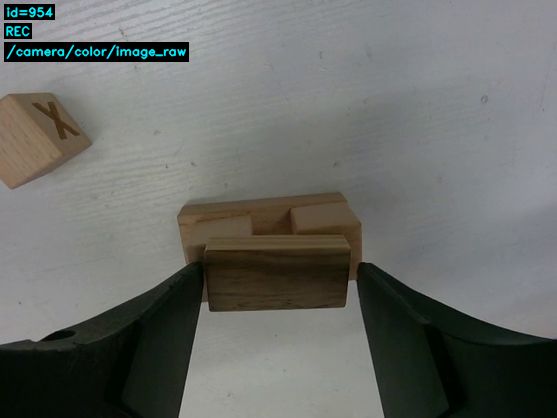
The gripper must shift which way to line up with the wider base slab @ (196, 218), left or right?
left
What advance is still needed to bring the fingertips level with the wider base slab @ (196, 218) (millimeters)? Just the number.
29
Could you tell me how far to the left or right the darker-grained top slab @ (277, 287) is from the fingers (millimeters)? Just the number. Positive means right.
-2
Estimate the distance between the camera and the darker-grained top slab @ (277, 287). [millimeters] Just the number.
143
